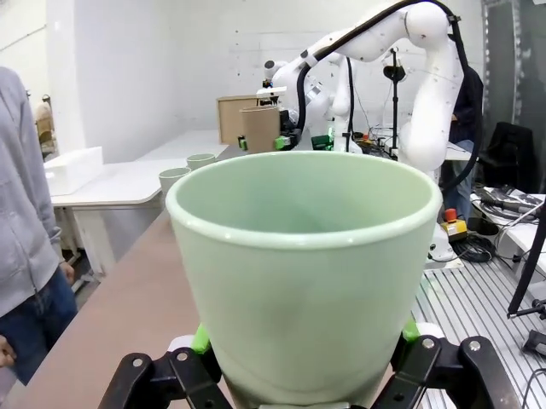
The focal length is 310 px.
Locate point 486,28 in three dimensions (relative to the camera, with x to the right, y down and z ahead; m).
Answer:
(2.453, -2.279, 2.558)

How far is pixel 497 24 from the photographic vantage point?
7.662 feet

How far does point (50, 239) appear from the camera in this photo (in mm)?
743

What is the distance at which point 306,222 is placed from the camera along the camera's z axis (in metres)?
0.134

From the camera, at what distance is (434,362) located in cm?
8.3

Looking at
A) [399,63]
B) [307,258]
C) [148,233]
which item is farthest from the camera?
[399,63]

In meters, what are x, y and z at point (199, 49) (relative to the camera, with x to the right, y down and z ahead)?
(-0.937, -1.976, 3.123)

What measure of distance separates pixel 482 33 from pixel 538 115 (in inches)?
52.94

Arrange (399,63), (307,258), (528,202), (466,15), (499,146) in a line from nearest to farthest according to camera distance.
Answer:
(307,258) < (528,202) < (399,63) < (499,146) < (466,15)

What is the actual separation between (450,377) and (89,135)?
2185mm

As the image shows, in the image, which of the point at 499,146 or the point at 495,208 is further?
the point at 499,146

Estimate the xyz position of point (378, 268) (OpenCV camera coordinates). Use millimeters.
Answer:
(22, 11, 65)

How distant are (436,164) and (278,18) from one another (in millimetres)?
3196

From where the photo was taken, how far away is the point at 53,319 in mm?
650

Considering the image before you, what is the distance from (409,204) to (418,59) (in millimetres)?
3745

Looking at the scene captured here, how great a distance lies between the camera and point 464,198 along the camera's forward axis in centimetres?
210.6

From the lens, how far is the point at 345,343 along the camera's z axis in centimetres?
7.4

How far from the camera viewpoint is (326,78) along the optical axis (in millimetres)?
3103

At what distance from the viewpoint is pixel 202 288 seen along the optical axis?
7.7cm

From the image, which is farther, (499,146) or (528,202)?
(499,146)

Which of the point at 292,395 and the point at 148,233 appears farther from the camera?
the point at 148,233

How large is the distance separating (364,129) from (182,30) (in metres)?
2.374

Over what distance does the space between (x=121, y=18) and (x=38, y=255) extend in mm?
2243
